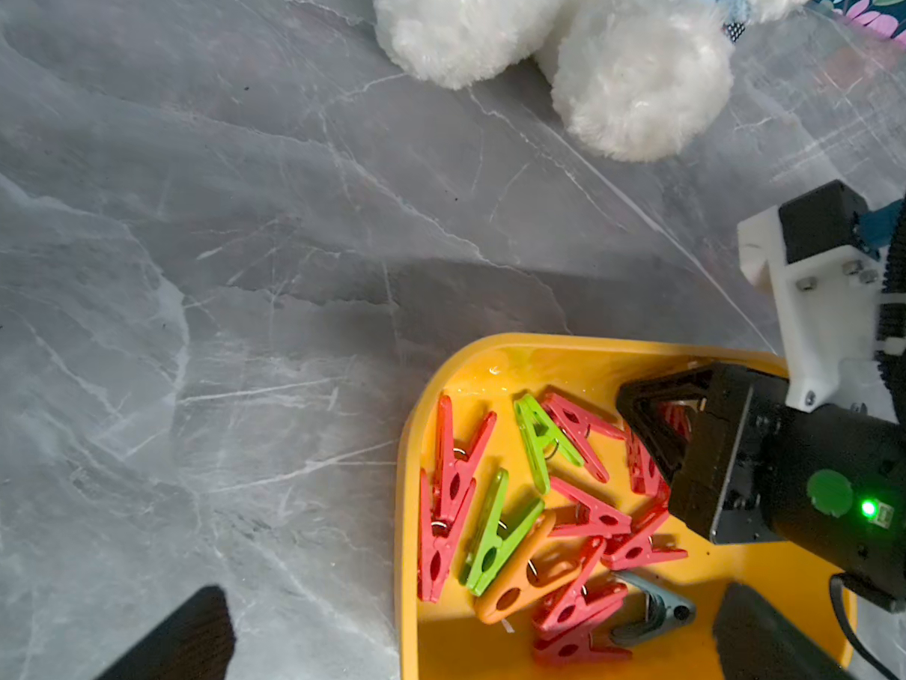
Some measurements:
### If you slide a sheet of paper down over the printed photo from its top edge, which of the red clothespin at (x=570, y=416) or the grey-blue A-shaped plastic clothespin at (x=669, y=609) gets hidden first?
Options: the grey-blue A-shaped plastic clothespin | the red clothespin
the red clothespin

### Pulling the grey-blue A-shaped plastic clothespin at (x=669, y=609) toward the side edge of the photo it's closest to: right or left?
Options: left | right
right

